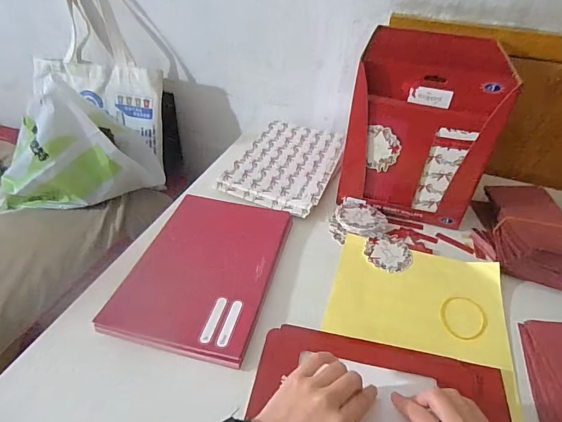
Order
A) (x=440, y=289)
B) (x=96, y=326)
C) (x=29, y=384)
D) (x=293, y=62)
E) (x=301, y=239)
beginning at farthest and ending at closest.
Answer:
1. (x=293, y=62)
2. (x=301, y=239)
3. (x=440, y=289)
4. (x=96, y=326)
5. (x=29, y=384)

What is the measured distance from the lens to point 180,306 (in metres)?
0.462

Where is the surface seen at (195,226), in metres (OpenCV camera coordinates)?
(-0.128, 0.023, 0.573)

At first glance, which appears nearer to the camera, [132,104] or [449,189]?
[449,189]

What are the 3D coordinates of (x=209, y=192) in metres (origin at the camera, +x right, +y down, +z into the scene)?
(-0.122, -0.032, 0.658)

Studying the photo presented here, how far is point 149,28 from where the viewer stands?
34.43 inches

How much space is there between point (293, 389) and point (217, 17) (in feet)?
2.516

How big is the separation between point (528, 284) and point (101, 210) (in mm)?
769

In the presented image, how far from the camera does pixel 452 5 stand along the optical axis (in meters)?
0.675

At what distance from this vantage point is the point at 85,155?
0.737 metres

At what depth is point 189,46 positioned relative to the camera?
881 mm

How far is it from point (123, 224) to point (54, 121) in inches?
8.86

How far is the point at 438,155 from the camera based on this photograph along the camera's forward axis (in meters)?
0.560

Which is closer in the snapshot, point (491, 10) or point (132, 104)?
point (491, 10)

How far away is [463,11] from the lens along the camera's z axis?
2.211 ft

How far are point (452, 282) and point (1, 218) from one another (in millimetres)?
825

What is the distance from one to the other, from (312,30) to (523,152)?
48.4 cm

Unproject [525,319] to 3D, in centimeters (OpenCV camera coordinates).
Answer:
(30.3, 13.4, 47.5)

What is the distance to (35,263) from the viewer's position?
670mm

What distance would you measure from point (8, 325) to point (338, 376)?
53.2cm

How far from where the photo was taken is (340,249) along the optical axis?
0.568 meters

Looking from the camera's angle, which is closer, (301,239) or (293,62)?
(301,239)

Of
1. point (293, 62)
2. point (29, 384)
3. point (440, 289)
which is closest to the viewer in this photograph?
point (29, 384)
